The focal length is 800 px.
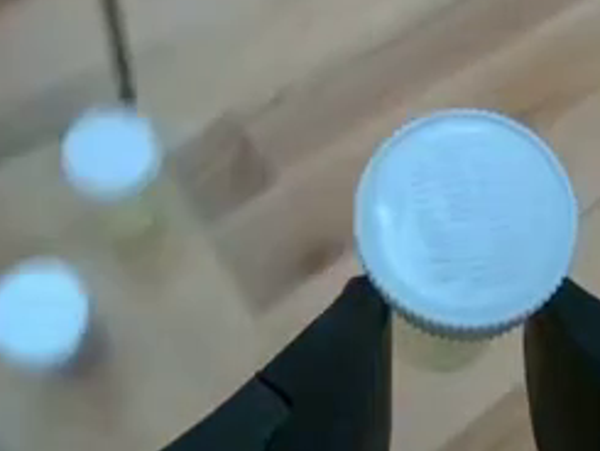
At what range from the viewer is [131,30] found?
1.203 feet

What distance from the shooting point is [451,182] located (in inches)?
3.48

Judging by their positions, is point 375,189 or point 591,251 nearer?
point 375,189

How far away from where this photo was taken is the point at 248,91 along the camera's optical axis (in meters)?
0.365

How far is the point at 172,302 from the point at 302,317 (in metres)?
0.069

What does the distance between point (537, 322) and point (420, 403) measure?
25.3cm

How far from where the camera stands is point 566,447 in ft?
0.281

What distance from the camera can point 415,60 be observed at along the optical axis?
0.381 m

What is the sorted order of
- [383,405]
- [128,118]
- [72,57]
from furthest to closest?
[72,57], [128,118], [383,405]

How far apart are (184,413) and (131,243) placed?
63 millimetres

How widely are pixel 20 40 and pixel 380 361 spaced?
12.54 inches

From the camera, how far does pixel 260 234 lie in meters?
0.349

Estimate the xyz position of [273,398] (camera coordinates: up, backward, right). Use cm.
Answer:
(-1.5, -7.2, -0.2)

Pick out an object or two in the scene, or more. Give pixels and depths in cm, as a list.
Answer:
- white-capped bottle (464, 219): 8.8 cm

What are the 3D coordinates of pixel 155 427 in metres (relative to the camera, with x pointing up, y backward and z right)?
(-0.068, -0.280, -0.048)

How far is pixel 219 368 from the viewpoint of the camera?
0.288 metres

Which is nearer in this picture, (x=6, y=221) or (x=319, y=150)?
(x=6, y=221)

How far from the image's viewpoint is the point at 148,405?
28.2 cm
